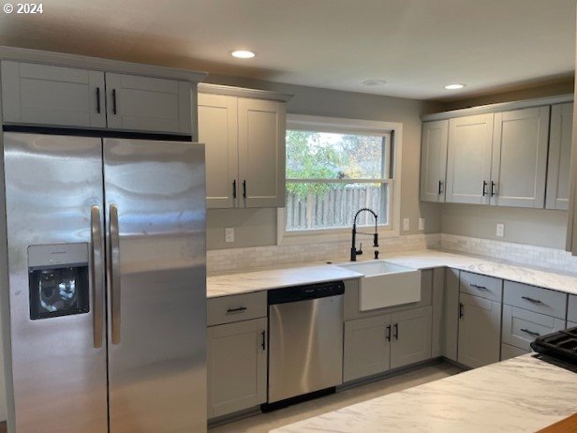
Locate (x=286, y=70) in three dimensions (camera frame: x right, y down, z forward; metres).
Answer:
(-0.02, -1.03, 3.16)

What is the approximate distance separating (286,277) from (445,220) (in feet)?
7.19

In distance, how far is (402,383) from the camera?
11.4 feet

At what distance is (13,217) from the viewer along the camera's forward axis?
2.00 m

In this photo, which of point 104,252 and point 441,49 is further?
point 441,49

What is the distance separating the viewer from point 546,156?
11.1 ft

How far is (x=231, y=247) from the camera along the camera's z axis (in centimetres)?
348

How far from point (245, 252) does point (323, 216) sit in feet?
2.71

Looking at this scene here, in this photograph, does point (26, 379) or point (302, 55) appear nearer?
point (26, 379)

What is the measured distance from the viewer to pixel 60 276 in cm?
210

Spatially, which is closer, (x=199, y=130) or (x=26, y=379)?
(x=26, y=379)

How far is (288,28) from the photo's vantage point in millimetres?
2260

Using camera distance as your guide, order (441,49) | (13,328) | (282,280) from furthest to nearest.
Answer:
(282,280)
(441,49)
(13,328)

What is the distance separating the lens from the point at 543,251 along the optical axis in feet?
12.1

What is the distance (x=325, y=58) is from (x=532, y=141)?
1827 mm

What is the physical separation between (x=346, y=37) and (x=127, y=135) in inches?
50.6

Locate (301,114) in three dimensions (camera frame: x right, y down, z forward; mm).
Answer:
(104, -834, 3666)

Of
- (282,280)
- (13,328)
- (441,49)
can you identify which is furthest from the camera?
(282,280)

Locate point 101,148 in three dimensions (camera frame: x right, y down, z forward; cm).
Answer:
(-89, -32, 214)

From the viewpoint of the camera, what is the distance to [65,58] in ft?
7.03

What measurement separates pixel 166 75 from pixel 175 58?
1.66 ft

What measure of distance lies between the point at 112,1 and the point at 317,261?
2498 millimetres

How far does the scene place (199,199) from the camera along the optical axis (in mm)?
2395
